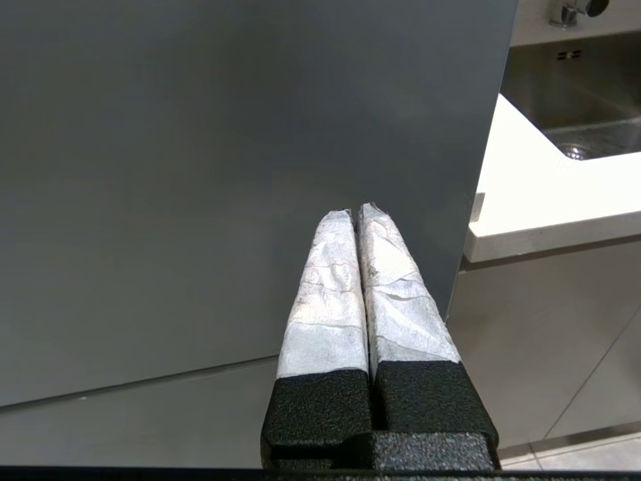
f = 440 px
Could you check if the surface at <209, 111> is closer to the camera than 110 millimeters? No
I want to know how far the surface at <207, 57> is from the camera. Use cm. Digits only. 22.2
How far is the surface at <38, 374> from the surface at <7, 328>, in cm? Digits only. 6.6
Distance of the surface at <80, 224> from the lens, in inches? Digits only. 10.9
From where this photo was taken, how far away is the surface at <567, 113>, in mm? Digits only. 963
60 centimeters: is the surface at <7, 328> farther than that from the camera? No
